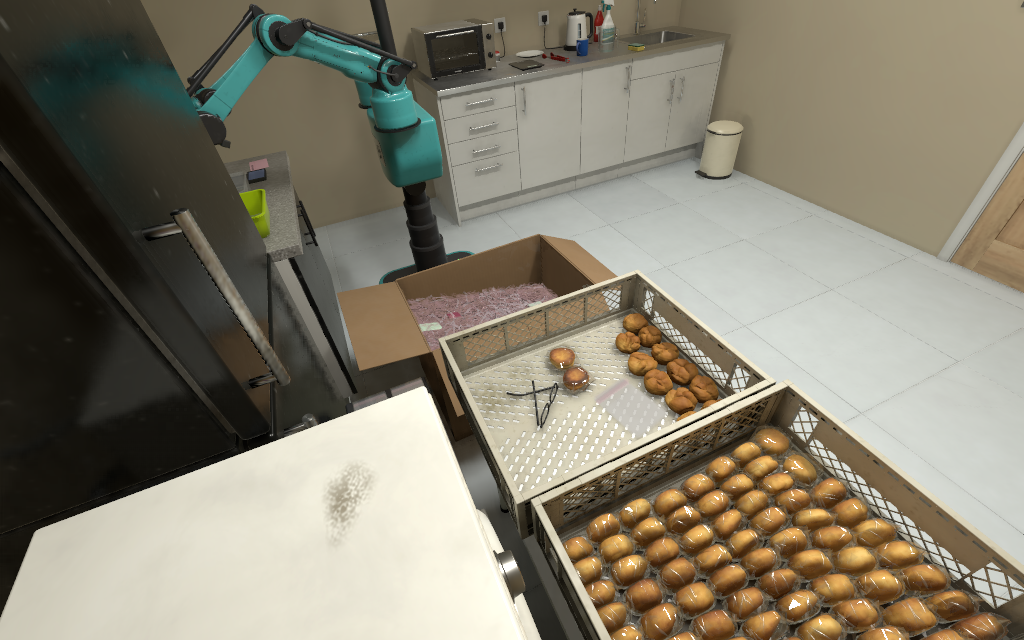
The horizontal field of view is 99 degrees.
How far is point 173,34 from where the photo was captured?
2.450m

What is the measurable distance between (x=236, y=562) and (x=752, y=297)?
2476mm

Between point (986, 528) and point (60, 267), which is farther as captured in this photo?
point (986, 528)

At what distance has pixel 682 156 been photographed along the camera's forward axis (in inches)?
148.32

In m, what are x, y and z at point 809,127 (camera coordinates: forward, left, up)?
(2.919, -1.962, 1.269)

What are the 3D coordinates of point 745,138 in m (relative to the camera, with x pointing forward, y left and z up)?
(3.387, -1.786, 1.388)

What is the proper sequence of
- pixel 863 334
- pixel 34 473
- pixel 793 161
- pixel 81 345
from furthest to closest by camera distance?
1. pixel 793 161
2. pixel 863 334
3. pixel 34 473
4. pixel 81 345

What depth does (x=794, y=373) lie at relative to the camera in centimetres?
195.9

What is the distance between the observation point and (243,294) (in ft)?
3.041

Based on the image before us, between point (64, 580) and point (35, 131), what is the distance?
0.534 meters

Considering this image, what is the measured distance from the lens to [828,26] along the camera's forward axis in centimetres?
262.8

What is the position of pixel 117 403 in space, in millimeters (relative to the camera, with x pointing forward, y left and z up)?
(657, 586, -124)

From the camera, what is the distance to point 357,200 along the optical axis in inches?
133.09

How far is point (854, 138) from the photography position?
2.694 m

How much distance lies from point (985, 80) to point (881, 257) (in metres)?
0.903

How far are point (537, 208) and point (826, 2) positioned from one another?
2.079 m

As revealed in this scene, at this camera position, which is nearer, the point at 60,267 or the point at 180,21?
the point at 60,267

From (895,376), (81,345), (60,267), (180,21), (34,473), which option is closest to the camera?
(60,267)

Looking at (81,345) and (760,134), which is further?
(760,134)

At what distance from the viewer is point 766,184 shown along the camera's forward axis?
333.5 cm

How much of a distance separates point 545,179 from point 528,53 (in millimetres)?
885

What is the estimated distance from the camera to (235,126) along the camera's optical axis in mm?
2804

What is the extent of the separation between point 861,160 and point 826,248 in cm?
59.8
